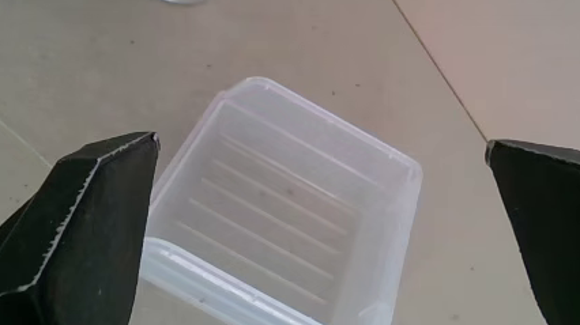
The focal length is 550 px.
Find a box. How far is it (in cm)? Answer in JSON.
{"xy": [286, 215], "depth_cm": 28.0}
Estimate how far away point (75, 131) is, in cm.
26.3
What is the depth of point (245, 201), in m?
0.275
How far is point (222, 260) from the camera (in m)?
0.251
